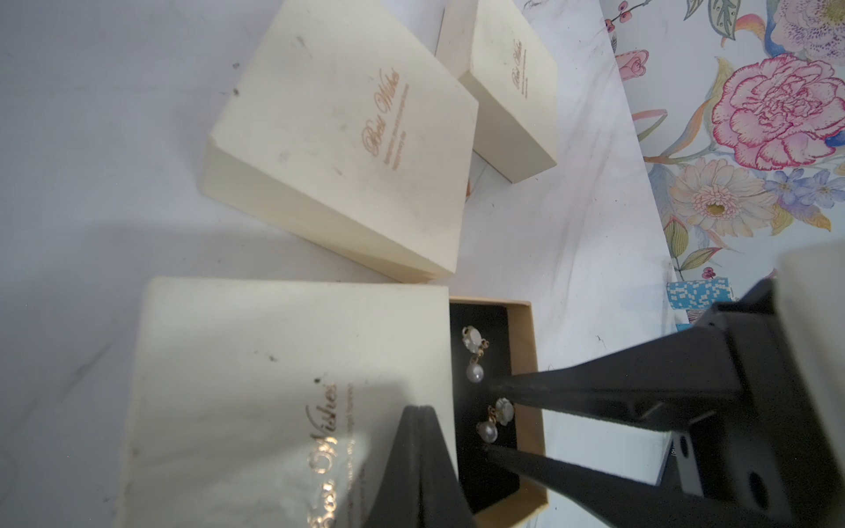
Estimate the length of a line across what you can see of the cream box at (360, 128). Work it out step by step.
Physical size ≈ 9.0 cm
Edges: (242, 76), (468, 176)
Apparent size = sqrt((468 - 242)^2 + (176 - 76)^2) = 247 px
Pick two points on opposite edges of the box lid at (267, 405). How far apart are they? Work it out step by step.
Physical size ≈ 8.4 cm
Edges: (132, 401), (452, 411)
Apparent size = sqrt((452 - 132)^2 + (411 - 401)^2) = 320 px
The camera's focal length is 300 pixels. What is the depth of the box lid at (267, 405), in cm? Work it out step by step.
Depth = focal length * physical size / apparent size = 300 * 8.4 / 320 = 7.9 cm
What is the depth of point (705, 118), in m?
0.494
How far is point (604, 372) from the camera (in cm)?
9.9
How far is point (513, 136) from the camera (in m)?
0.188
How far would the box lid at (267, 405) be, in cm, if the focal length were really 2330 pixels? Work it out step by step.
Depth = focal length * physical size / apparent size = 2330 * 8.4 / 320 = 61.2 cm
